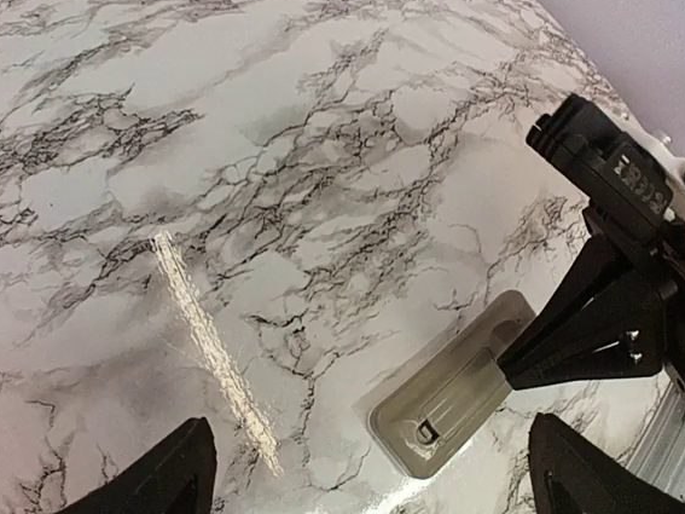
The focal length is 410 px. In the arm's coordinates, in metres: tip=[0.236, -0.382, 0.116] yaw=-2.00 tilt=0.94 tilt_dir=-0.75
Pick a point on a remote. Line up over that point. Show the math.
Remote: pixel (451, 398)
Spot straight below the gripper: (286, 430)
Offset right in the picture ≈ 0.082 m
Offset up in the picture ≈ 0.016 m
Picture right, in the arm's axes = (cos(yaw), sin(yaw)) = (cos(-2.00), sin(-2.00)) = (-0.416, -0.909)
Picture up, in the arm's axes = (-sin(yaw), cos(yaw)) = (0.909, -0.416)
Move = offset right * picture right + offset up * picture up = 0.082 * (-0.416, -0.909) + 0.016 * (0.909, -0.416) = (-0.020, -0.081) m
New position = tip + move = (0.236, -0.382) + (-0.020, -0.081) = (0.216, -0.463) m
Length of the move = sqrt((-0.020)^2 + (-0.081)^2) = 0.083 m
Already lined up (within 0.02 m)? 0.083 >= 0.02, so no
